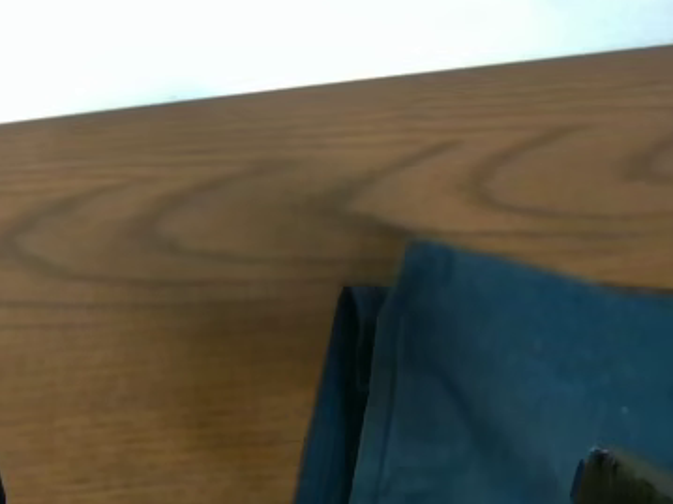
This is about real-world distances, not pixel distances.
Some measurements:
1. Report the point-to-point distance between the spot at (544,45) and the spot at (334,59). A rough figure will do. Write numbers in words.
Fifteen centimetres
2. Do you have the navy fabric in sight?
Yes
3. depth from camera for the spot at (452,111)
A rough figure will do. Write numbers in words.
Forty-two centimetres
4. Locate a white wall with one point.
(246,2)
